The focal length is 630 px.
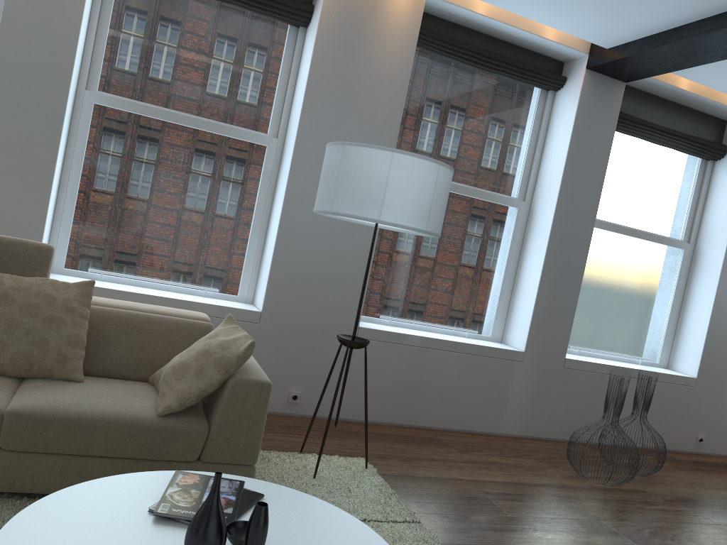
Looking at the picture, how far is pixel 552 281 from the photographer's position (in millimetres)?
4904

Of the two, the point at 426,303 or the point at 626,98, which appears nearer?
the point at 426,303

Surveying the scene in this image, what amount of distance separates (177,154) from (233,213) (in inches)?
21.2

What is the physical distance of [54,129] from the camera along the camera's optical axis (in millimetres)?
3614

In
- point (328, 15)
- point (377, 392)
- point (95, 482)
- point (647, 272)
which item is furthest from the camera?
point (647, 272)

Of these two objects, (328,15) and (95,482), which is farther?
(328,15)

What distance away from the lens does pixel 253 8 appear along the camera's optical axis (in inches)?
164

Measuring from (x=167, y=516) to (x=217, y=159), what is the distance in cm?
297

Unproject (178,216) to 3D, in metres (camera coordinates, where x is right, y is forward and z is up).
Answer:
(-1.24, 4.22, 0.38)

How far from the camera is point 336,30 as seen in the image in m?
4.10

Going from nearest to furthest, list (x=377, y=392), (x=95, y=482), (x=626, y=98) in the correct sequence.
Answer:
(x=95, y=482) → (x=377, y=392) → (x=626, y=98)

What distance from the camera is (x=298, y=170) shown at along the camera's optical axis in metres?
4.12

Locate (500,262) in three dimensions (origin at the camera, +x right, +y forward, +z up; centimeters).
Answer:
(112, 512, 8)

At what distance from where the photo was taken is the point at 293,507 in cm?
194

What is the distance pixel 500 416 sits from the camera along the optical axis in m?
4.88

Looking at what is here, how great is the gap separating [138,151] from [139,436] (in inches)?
86.7

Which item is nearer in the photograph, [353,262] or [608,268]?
[353,262]

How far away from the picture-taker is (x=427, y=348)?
4.60 meters

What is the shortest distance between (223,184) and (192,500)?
2.83 m

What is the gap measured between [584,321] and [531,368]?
87 centimetres

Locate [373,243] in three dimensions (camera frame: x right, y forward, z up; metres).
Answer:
(0.05, 3.39, 0.15)

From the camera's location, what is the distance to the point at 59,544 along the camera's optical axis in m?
1.49

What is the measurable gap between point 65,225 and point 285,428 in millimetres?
1900
